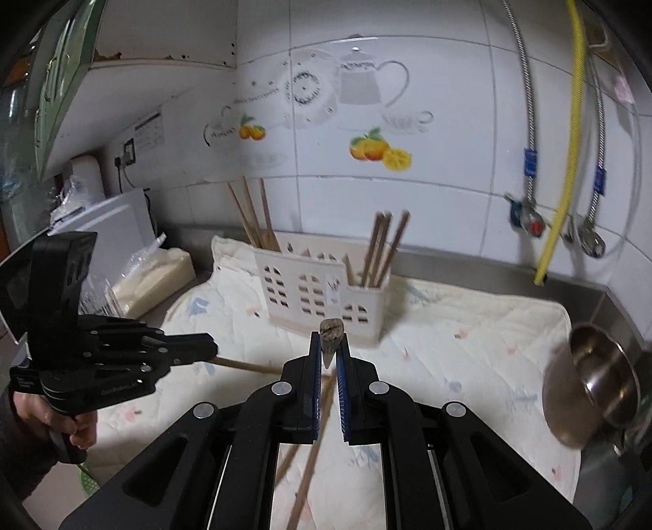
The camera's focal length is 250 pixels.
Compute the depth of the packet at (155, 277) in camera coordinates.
about 481 mm
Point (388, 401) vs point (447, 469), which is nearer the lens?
point (447, 469)
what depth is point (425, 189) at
about 350 mm
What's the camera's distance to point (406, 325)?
about 392 mm
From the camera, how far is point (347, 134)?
about 351 mm
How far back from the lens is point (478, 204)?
about 325 mm
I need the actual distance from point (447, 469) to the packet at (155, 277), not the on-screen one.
about 609 mm
